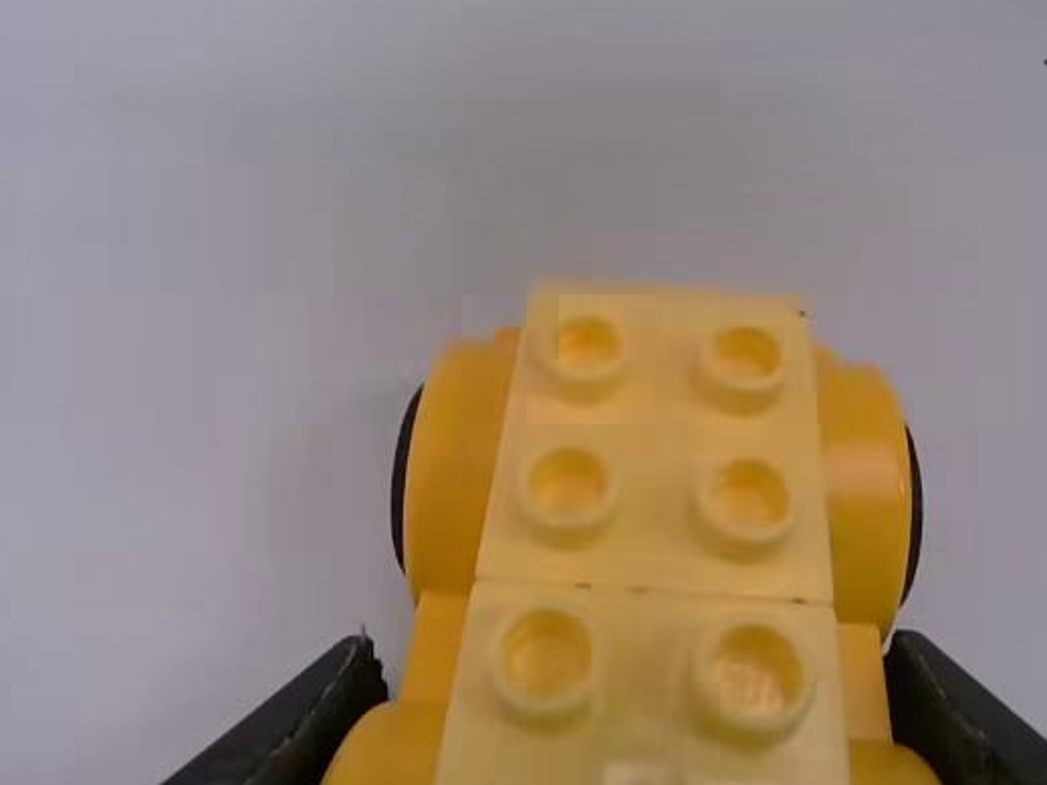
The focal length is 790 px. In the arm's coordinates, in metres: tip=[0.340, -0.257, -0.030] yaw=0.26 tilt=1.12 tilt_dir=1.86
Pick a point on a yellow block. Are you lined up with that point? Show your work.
Yellow block: pixel (660, 733)
Where the gripper would land, going straight down: (612, 685)
Error right in the image ≈ 0.005 m
Error up in the image ≈ -0.016 m
Image right, in the arm's axes = (cos(yaw), sin(yaw)) = (cos(0.26), sin(0.26)) = (0.966, 0.257)
Image up, in the arm's axes = (-sin(yaw), cos(yaw)) = (-0.257, 0.966)
Move = error right × image right + error up × image up = 0.005 × (0.966, 0.257) + (-0.016) × (-0.257, 0.966) = (0.009, -0.014) m
New position = tip + move = (0.340, -0.257) + (0.009, -0.014) = (0.349, -0.271) m
Distance to move = √(0.009² + (-0.014)²) = 0.017 m
Lined up (within 0.02 m)? 0.017 < 0.02, so yes
